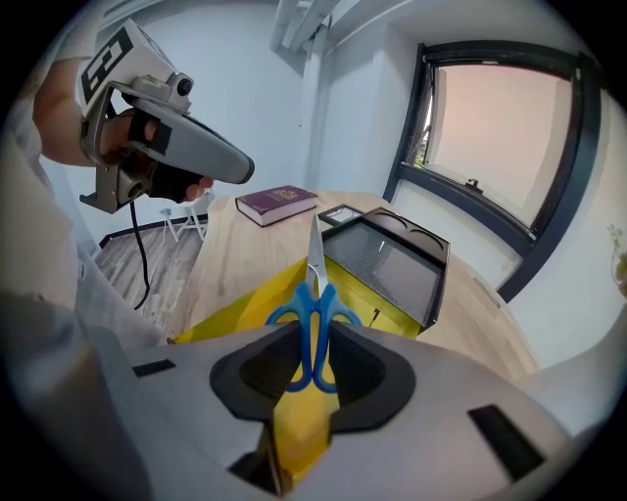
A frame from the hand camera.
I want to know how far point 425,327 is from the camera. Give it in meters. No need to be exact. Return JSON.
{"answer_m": 0.14}
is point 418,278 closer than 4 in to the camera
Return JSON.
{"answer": false}
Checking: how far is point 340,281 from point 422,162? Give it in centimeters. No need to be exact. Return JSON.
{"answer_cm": 115}
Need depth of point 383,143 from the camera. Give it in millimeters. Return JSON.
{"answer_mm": 738}
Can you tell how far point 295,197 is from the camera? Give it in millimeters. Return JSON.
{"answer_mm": 449}
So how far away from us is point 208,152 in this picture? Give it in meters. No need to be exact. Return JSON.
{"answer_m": 0.08}
